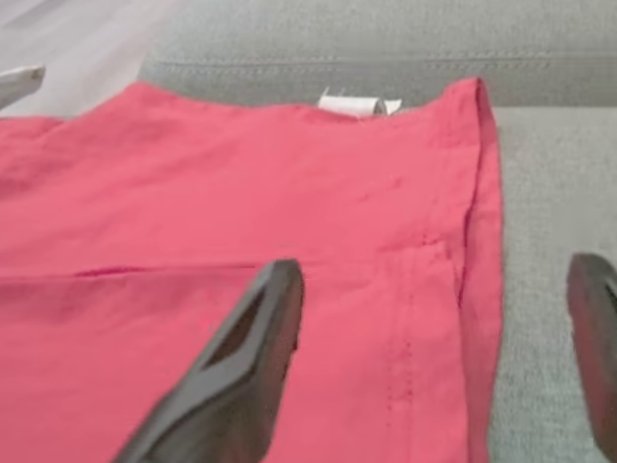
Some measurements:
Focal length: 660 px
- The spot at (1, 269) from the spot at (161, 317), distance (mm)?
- 71 mm
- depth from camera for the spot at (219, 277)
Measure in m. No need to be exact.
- It's about 0.20 m away.
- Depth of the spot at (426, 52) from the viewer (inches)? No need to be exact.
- 17 in, roughly.
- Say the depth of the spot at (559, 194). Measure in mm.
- Approximately 217 mm.
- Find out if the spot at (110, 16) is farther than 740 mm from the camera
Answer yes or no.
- Yes
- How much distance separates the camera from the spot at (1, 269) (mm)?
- About 232 mm from the camera.
